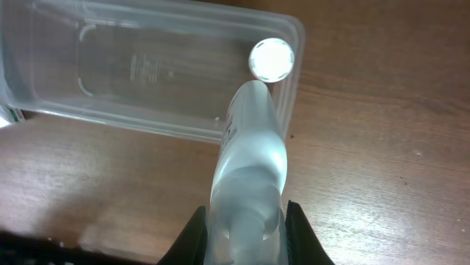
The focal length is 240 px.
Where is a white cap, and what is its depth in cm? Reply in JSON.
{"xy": [272, 55], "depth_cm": 19.1}
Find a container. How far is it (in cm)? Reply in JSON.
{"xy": [133, 65], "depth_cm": 34.7}
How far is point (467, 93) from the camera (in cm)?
31.4
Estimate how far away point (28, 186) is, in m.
0.40
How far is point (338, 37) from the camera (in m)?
0.32
